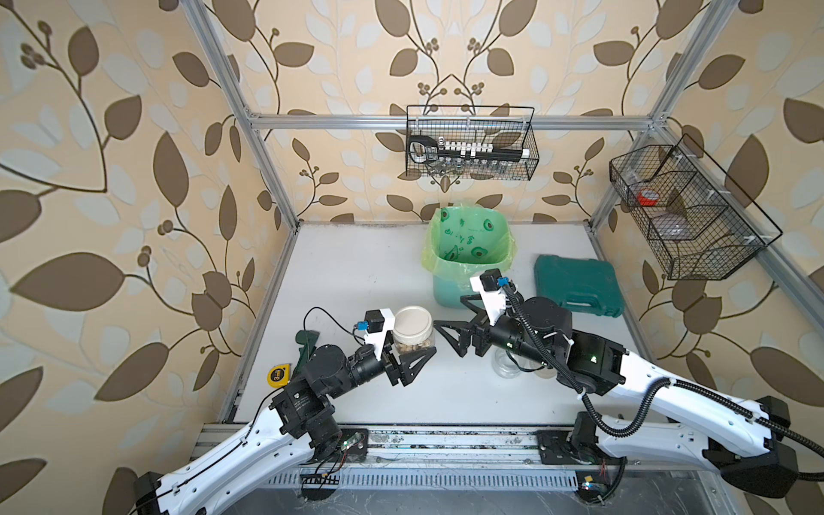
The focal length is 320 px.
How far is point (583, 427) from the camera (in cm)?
66.2
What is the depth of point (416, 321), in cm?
59.6
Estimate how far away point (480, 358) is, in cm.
54.9
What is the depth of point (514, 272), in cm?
108.4
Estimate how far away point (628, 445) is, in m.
0.578
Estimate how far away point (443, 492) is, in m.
0.697
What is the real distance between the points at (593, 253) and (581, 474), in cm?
69.7
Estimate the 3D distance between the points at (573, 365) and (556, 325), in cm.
8.4
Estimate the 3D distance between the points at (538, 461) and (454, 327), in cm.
46.7
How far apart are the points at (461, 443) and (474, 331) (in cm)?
39.6
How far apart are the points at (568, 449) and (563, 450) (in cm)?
3.5
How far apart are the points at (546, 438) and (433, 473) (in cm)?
28.0
